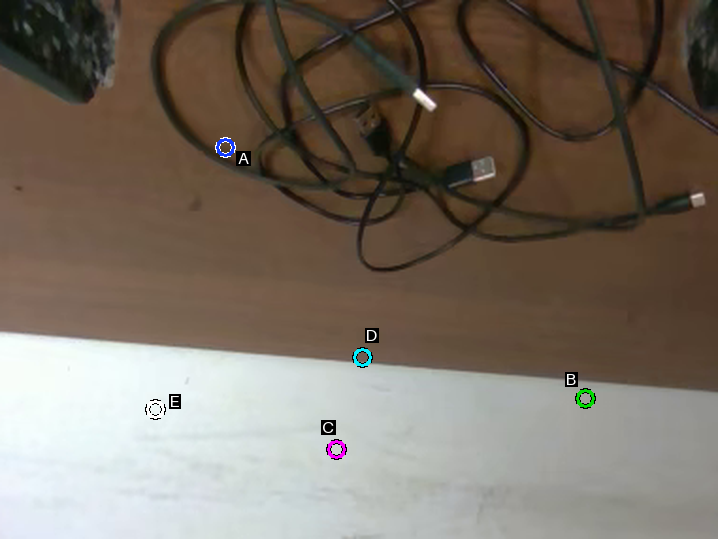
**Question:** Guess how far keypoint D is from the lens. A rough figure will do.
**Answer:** 62 cm.

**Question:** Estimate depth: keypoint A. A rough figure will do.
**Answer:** About 37 cm from the camera.

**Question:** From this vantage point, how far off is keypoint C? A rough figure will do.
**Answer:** That's 59 cm.

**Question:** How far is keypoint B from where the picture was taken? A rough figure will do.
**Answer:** Estimated at 63 cm.

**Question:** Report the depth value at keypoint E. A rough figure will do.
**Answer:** I'd say 60 cm.

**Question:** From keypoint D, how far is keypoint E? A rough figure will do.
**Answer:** Around 21 cm.

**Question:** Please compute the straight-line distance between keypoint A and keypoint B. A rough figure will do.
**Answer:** Around 46 cm.

